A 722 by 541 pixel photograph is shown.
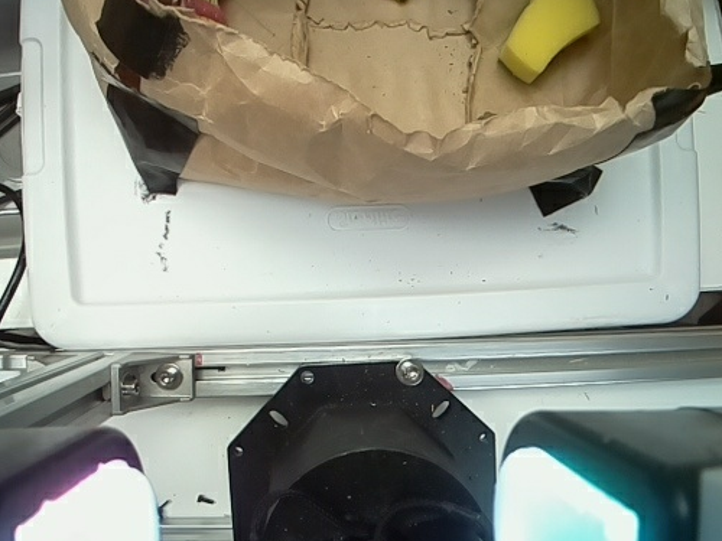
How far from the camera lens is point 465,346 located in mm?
294

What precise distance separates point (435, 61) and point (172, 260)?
0.670 ft

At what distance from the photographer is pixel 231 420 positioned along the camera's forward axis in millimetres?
285

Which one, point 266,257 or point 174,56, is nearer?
point 174,56

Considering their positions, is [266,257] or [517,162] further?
[266,257]

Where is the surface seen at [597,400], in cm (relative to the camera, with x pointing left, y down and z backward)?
(-14.6, 8.0, -30.0)

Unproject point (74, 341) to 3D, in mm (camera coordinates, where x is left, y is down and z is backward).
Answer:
(176, 43, -273)

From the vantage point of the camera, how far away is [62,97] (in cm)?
28.1

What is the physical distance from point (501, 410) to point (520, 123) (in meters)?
0.178

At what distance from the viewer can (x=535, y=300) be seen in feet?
0.984

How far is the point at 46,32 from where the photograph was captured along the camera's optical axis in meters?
0.281

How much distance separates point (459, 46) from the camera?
30.4cm

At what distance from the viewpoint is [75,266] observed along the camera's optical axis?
0.910 ft

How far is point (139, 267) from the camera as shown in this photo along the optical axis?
0.281 metres

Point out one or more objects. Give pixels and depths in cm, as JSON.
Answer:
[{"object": "green sponge", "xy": [549, 23], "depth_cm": 27.8}, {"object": "paper bag", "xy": [348, 111], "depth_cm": 17.6}, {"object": "white tray", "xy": [363, 270], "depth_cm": 29.3}, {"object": "aluminium rail", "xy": [449, 362], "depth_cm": 29.3}]

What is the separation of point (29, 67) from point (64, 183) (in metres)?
0.082

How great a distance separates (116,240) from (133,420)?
11.3 centimetres
